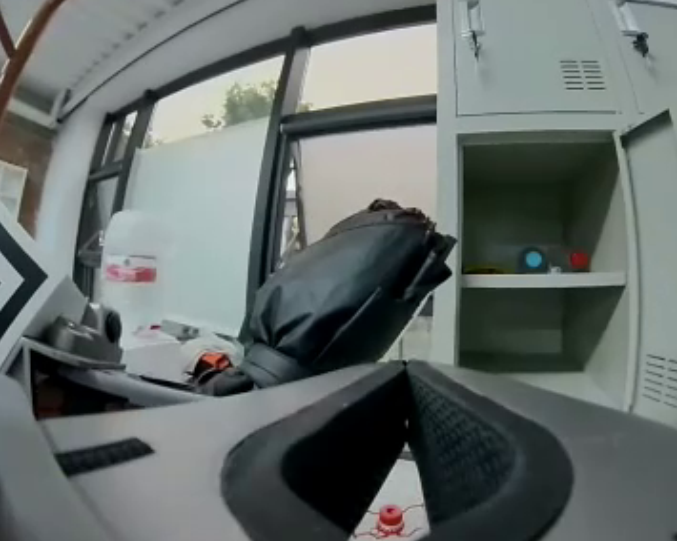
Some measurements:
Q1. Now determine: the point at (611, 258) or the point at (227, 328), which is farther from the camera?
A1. The point at (227, 328).

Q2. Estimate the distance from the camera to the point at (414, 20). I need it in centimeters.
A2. 112.2 centimeters.

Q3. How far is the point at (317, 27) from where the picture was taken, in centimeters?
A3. 139.7 centimeters.

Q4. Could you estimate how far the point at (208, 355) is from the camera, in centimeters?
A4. 132.0 centimeters.

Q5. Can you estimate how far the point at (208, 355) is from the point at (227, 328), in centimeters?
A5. 23.7 centimeters.

